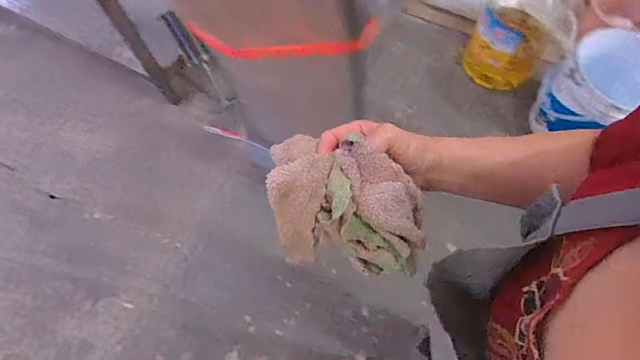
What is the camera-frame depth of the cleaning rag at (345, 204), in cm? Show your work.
Edge pixels: (268, 204), (422, 204)
Actual size across the line of sight ≈ 14.1 cm
Size in pixels = 422 - 268 = 154 px
Focal length ≈ 410 px
Depth = focal length · actual size / size in pixels = 410 · 14.1 / 154 = 37.5 cm
